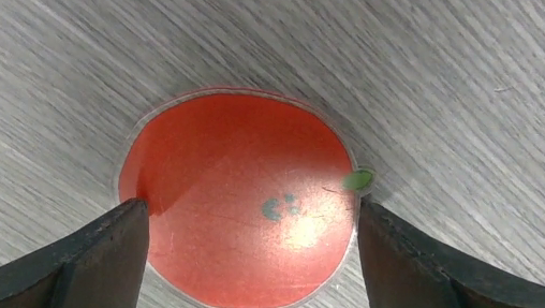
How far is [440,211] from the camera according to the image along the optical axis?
0.498ft

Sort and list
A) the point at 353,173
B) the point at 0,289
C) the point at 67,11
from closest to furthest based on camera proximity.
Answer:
1. the point at 0,289
2. the point at 67,11
3. the point at 353,173

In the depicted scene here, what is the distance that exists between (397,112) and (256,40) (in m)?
0.046

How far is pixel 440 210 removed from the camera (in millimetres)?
152

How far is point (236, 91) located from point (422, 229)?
7.7cm

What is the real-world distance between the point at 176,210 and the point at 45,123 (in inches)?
1.90

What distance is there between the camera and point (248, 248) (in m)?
0.157

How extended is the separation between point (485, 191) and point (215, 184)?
0.085 metres

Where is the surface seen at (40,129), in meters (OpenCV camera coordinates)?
(-0.071, -0.008, 0.140)

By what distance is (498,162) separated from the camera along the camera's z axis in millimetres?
143

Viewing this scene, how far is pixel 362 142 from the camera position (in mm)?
140

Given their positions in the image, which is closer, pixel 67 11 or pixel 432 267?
pixel 432 267

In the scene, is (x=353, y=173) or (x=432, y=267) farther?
(x=353, y=173)

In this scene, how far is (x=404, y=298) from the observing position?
10.1 centimetres

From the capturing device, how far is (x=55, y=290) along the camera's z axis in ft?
0.266

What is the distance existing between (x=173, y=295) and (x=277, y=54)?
0.326ft

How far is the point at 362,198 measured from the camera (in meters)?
0.149

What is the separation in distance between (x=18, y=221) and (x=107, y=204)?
3.4 cm

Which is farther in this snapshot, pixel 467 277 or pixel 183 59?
pixel 183 59

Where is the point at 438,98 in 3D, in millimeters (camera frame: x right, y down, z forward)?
(47, -16, 133)

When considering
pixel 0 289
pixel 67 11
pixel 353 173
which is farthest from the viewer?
pixel 353 173

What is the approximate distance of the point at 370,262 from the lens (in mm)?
133

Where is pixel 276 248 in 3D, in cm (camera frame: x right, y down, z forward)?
(0.1, 3.2, 15.7)
